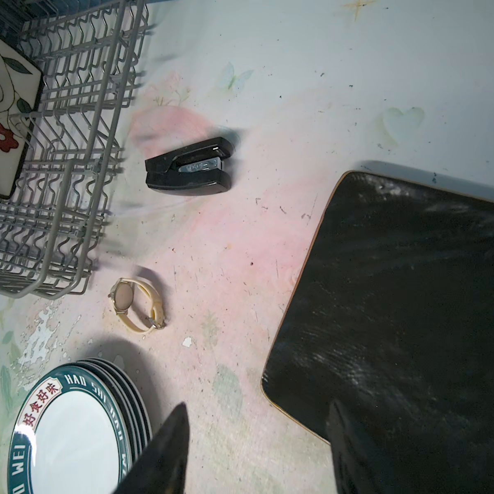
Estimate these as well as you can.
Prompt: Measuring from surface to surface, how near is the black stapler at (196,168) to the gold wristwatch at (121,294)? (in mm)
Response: approx. 96 millimeters

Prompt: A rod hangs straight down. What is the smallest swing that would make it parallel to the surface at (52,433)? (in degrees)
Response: approx. 78°

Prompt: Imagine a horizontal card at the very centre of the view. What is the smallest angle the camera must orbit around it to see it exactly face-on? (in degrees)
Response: approx. 25°

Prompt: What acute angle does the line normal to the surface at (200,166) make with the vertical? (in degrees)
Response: approx. 12°

